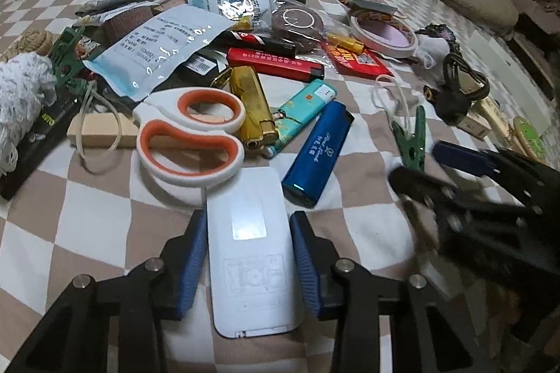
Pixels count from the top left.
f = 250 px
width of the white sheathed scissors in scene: 5.1 centimeters
